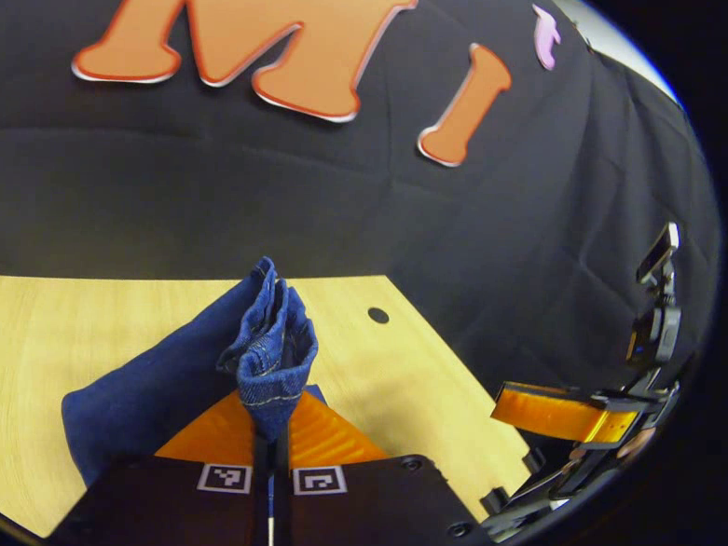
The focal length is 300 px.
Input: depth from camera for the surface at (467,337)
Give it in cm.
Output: around 93.4 centimetres
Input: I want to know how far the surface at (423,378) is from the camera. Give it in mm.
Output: around 614 millimetres
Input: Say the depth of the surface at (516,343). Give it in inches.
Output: around 35.3 inches
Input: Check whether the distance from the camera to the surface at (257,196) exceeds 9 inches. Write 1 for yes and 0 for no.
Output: 1
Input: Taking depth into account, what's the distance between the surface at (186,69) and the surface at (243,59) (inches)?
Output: around 2.8 inches
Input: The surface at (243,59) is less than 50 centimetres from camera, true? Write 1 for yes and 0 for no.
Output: 1
